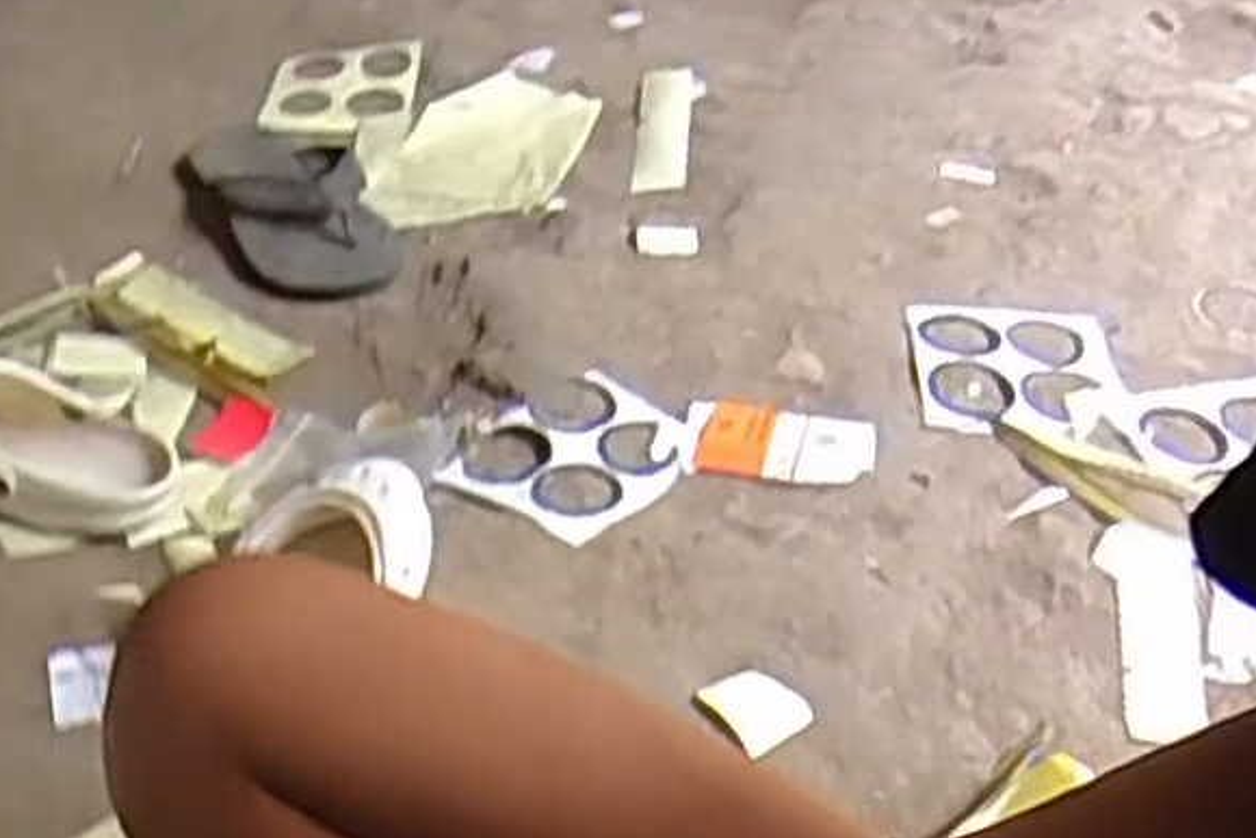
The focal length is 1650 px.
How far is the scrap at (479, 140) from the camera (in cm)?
136.0
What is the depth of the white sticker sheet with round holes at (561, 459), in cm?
105.6
